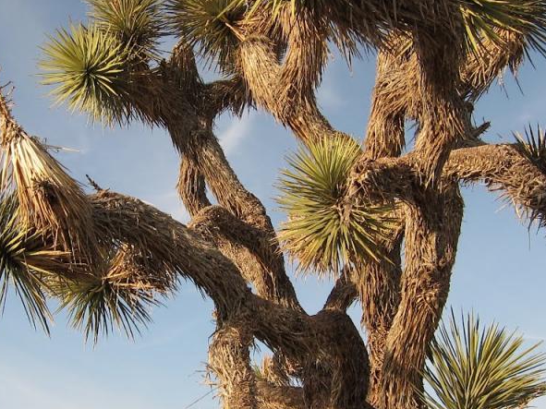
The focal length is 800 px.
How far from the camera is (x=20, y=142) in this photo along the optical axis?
5.17 metres

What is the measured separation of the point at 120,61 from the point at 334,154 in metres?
2.59

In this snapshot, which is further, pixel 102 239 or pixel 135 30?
pixel 135 30

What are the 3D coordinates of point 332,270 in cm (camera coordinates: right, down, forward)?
(53, 60, 725)

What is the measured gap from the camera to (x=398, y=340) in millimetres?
6663

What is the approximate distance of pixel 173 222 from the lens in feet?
20.7

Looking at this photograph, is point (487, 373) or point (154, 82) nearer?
point (487, 373)

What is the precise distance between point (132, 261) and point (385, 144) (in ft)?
8.39

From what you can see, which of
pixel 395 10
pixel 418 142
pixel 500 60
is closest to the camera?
pixel 395 10

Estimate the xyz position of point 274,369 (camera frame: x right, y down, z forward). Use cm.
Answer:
(2, 180, 870)

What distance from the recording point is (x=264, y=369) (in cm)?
903

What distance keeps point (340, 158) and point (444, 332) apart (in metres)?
1.64

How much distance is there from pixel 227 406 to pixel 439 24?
3.09 meters

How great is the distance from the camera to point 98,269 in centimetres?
598

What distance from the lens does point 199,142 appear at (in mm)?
8533

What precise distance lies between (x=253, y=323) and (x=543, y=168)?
3.43m

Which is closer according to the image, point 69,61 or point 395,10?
point 395,10

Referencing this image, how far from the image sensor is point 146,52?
329 inches

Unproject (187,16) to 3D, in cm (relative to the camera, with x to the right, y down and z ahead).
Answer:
(-93, -202, 864)

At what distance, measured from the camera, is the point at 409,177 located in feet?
21.5

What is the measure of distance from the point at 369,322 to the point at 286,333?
994 millimetres

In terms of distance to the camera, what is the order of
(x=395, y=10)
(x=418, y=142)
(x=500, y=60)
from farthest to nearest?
(x=500, y=60)
(x=418, y=142)
(x=395, y=10)

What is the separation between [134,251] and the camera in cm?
631
